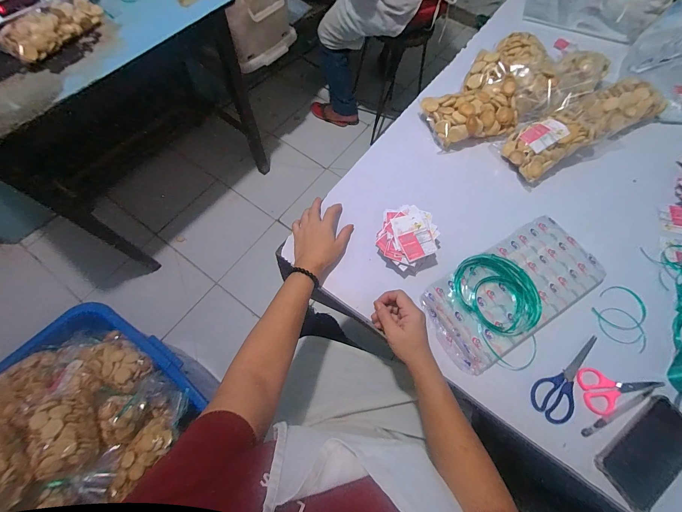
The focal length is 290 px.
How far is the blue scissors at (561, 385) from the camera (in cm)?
48.6
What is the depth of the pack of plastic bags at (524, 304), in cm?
53.9
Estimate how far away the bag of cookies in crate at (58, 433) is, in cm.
59.3
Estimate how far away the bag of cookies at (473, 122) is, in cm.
67.7
